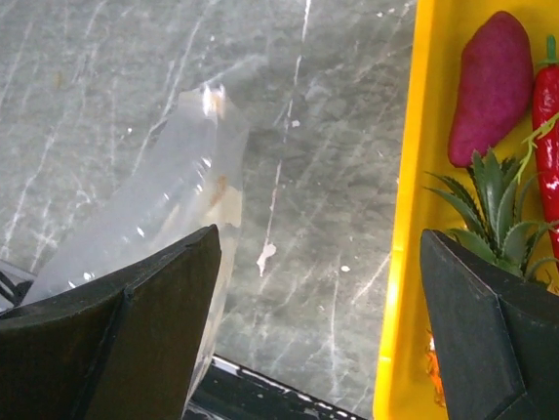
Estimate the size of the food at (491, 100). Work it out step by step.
Real span ≈ 10.1 cm
Edge pixels: (484, 154), (505, 12)
Span in pixels = sqrt((505 - 484)^2 + (154 - 12)^2) = 144 px
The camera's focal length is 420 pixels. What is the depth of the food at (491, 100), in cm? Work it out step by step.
Distance from the camera = focal length * real span / span in pixels = 420 * 10.1 / 144 = 29.5 cm
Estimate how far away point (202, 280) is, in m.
0.13
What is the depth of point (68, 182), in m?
0.51
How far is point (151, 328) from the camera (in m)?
0.09
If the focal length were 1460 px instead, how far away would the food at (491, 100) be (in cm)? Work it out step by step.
Distance from the camera = focal length * real span / span in pixels = 1460 * 10.1 / 144 = 102.4 cm
